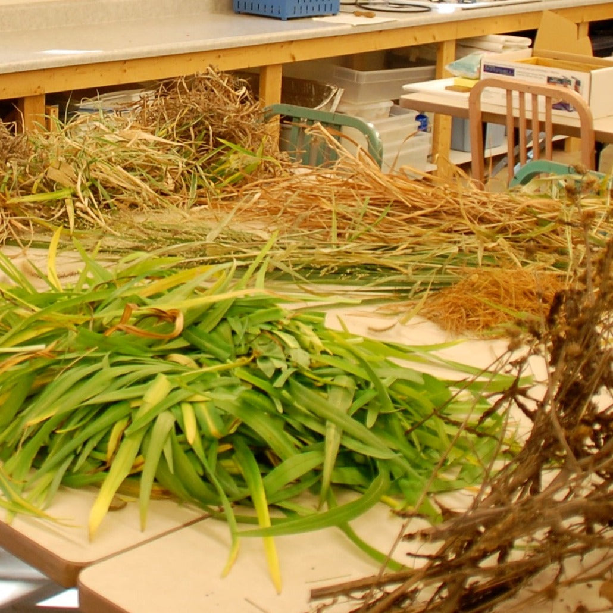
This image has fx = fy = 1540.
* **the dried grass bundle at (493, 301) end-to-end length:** 1 foot
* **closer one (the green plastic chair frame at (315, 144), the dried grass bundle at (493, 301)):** the dried grass bundle
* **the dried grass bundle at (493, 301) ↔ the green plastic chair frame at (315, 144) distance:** 3 feet
